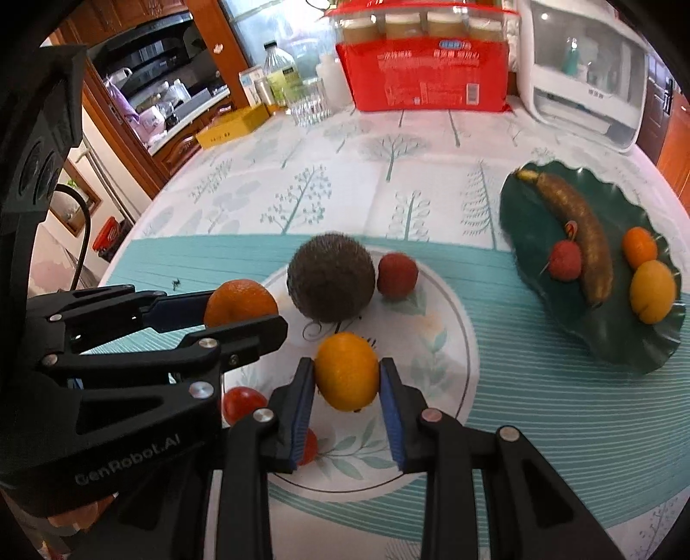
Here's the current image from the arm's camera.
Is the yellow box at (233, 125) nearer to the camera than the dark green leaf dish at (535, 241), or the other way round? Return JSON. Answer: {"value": "dark green leaf dish"}
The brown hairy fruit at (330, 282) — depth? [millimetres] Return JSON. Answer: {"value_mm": 157}
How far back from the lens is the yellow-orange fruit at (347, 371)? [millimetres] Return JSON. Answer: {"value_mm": 105}
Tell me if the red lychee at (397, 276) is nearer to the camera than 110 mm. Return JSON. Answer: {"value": false}
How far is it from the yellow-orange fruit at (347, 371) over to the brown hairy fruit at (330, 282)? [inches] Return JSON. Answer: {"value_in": 2.6}
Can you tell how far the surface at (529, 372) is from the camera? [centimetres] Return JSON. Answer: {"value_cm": 14.3}
